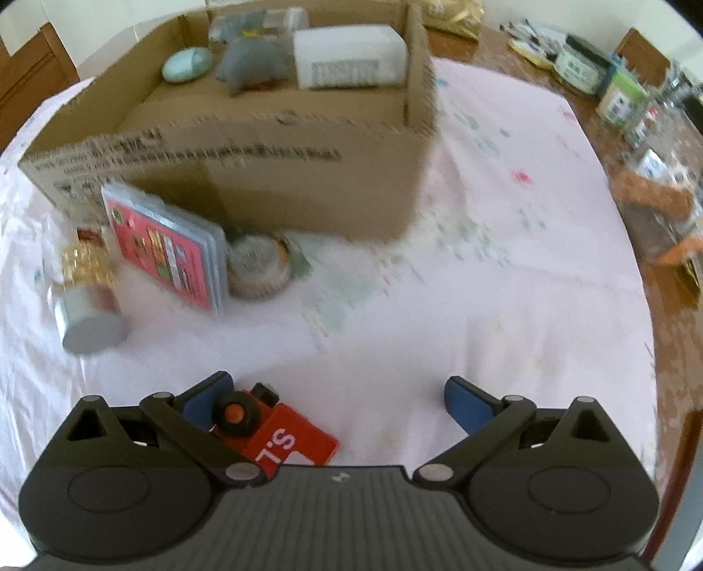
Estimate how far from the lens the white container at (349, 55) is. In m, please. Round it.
0.19 m.
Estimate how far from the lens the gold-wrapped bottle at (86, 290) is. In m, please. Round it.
0.12 m.
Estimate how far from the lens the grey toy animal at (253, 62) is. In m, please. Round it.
0.19 m.
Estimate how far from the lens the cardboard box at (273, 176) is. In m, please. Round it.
0.13 m.
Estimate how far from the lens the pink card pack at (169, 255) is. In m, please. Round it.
0.14 m.
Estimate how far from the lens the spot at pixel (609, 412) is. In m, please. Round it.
0.14 m.
